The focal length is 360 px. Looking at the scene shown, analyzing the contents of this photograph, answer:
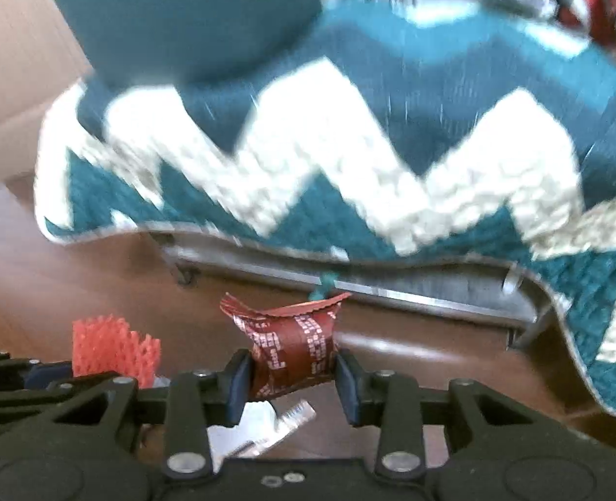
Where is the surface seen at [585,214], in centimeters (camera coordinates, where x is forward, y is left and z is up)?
(22.4, -21.8, 3.2)

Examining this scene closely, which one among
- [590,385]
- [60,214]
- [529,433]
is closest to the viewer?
[529,433]

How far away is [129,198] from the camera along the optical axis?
0.38 m

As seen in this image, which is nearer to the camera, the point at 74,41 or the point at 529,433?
the point at 529,433

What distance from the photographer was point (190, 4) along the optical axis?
0.19m

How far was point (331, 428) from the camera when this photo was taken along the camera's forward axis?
1.469ft

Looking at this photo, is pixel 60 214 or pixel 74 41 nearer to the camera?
pixel 60 214

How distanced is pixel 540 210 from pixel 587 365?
19.8 cm

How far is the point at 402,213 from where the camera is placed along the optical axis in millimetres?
276

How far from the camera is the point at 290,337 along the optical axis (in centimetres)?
12.2

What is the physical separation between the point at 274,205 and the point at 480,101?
18.6cm

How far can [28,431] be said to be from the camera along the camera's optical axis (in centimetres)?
5.0

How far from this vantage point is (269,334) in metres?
0.12

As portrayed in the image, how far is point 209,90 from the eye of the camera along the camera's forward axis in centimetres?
24.7

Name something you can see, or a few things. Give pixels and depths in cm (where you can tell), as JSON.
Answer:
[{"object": "strip wrapper", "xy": [288, 421], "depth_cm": 45.3}, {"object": "crumpled brown wrapper", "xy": [290, 348], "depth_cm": 12.1}, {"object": "net sleeve", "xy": [112, 348]}]

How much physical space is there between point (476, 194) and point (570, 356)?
1.328 ft

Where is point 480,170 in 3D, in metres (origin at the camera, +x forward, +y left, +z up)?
(0.223, -0.117, 0.055)

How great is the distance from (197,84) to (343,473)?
274 millimetres
